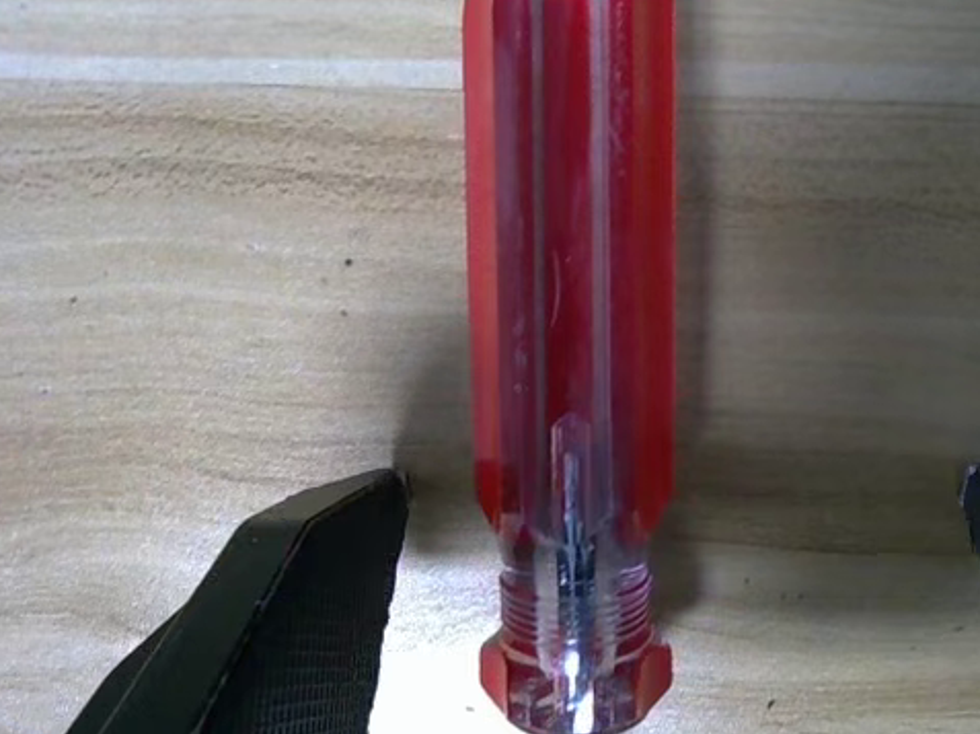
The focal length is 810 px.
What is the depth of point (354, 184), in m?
0.10
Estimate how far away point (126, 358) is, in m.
0.11
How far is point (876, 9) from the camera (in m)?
0.10
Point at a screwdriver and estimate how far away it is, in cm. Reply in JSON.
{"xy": [566, 5], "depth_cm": 8.0}
